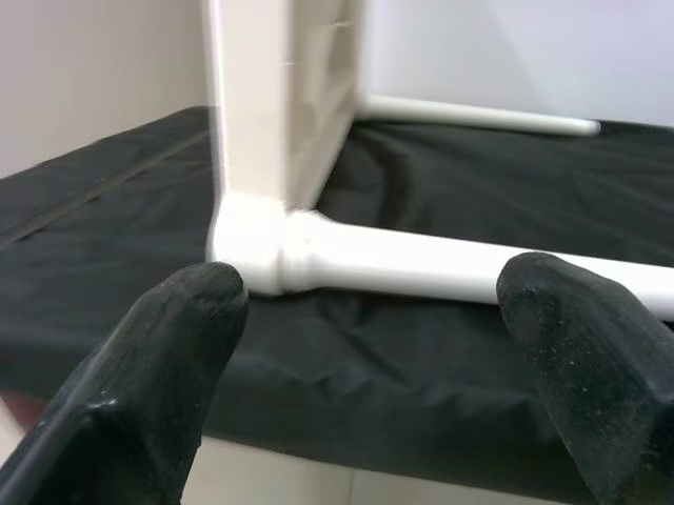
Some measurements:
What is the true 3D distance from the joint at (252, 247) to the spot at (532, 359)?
~0.156 m.
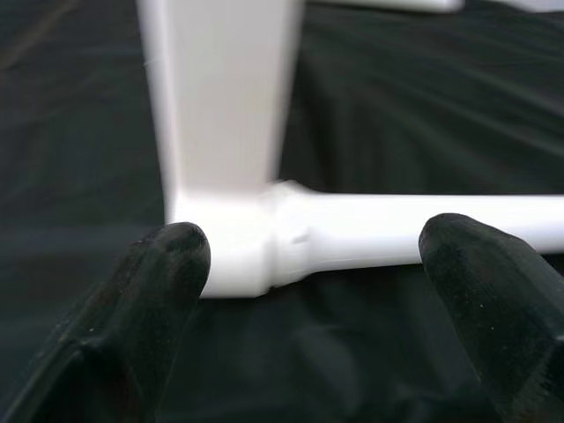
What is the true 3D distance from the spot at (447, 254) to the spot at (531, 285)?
~0.023 m.
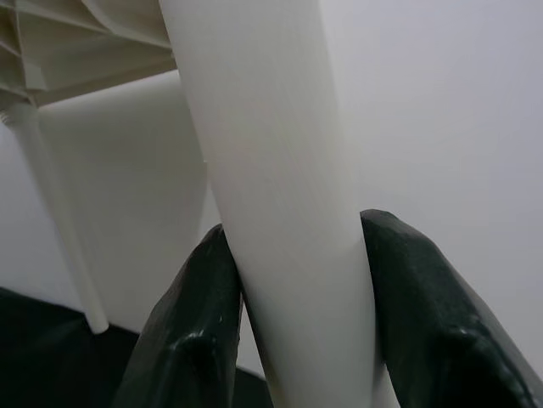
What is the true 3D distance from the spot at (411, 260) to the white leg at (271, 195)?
~0.029 m.
